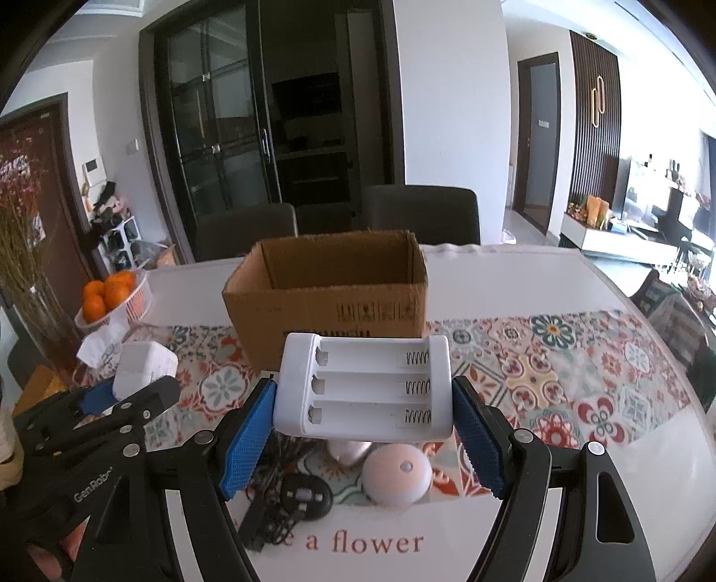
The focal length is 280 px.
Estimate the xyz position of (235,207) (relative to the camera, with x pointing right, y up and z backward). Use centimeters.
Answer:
(-81.2, 65.0, -155.3)

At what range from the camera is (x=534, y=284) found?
20.36 inches

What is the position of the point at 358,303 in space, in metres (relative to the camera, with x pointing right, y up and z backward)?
(-0.004, 0.005, -0.275)

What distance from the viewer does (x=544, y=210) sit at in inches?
118.66

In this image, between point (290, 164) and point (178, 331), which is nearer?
point (178, 331)

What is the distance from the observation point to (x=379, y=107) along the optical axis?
1.25 meters

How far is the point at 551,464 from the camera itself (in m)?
0.06

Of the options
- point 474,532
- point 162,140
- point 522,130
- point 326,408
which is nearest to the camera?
point 326,408

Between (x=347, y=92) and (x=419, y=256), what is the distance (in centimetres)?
150.2

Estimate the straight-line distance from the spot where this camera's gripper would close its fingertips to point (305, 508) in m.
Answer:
0.18

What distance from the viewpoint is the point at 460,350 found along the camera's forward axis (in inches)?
15.58

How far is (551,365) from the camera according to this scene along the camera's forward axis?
0.35m

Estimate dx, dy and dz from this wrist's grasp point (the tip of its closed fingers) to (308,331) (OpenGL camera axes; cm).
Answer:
(-6.0, 1.1, -17.3)

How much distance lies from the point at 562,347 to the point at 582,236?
222.5 centimetres

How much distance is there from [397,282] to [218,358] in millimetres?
322

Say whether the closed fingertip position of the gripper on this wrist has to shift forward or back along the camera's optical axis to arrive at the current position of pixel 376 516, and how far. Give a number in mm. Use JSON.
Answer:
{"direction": "forward", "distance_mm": 92}

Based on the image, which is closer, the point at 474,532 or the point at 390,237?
the point at 474,532

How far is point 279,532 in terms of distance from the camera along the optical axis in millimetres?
189

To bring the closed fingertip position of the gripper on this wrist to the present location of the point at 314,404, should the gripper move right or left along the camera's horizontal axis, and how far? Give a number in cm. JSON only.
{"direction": "left", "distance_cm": 2.1}

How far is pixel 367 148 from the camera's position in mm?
1423

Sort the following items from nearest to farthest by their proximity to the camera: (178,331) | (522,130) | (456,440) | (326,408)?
(326,408) → (456,440) → (178,331) → (522,130)

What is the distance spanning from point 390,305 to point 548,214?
3034mm

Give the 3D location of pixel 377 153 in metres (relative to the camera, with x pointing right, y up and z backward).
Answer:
(0.089, 0.908, -1.435)

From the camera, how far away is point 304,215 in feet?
10.19

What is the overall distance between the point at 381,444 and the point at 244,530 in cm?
17.7

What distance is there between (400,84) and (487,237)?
1.01 m

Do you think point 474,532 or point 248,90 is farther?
point 248,90
